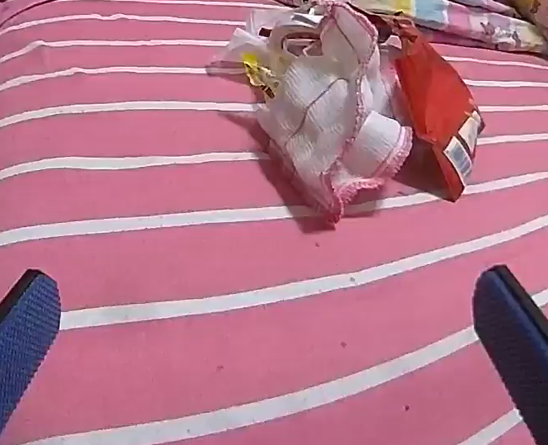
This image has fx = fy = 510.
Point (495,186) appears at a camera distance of 45.7cm.
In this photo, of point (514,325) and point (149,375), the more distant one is point (149,375).
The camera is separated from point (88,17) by 51.4cm.
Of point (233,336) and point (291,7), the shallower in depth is point (233,336).
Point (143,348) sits 24.9cm from the camera.
